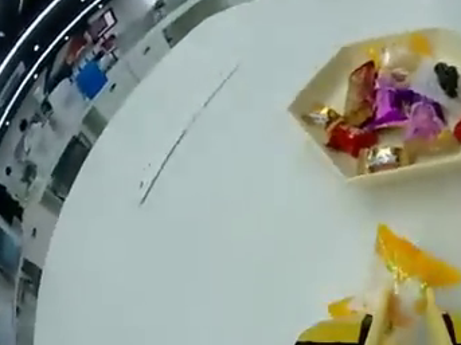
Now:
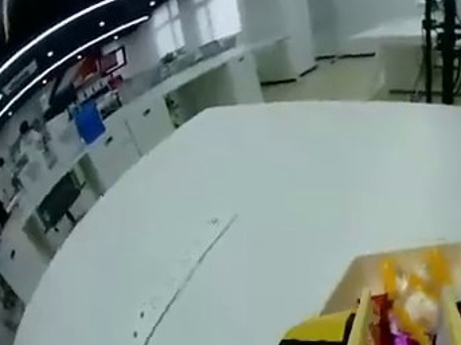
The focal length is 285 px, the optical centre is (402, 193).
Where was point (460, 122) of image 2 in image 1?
out of view
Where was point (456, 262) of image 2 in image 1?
[437, 42]
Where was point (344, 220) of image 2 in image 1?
[338, 40]
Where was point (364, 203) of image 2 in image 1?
[356, 28]
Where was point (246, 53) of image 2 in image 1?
out of view
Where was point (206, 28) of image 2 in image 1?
out of view
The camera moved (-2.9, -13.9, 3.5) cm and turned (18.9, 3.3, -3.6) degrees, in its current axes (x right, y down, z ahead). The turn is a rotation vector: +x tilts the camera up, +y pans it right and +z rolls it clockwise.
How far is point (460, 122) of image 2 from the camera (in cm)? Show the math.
In image 1: out of view, so can't triangulate
Estimated depth: about 60.2 cm
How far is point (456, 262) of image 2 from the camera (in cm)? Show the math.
In image 1: (437, 42)
Lens distortion: too large to triangulate
Estimated depth: about 29.8 cm
